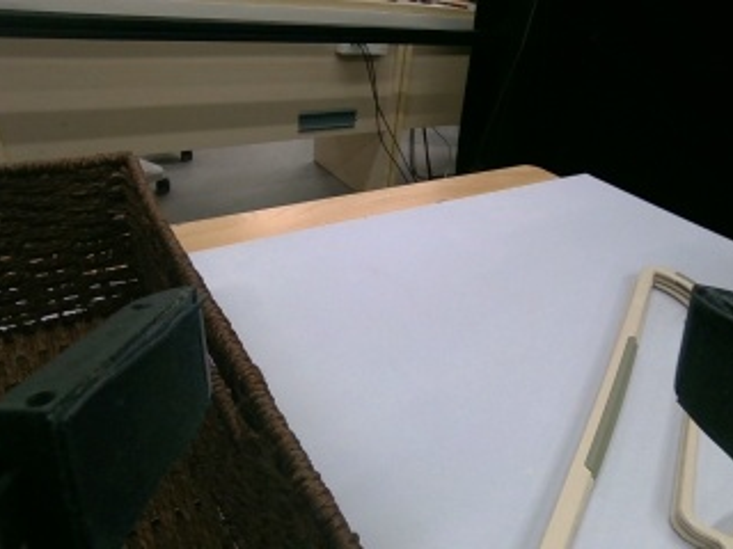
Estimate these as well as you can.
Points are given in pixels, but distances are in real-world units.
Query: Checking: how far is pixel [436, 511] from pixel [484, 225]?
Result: 14.2 inches
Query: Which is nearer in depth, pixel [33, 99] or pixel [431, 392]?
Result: Pixel [431, 392] is closest.
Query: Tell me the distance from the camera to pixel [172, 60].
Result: I'd estimate 51.6 inches.
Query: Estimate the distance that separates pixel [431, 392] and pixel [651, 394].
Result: Straight line: 6.4 inches.
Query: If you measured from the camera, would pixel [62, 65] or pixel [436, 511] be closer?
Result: pixel [436, 511]
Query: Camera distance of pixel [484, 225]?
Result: Roughly 21.9 inches.
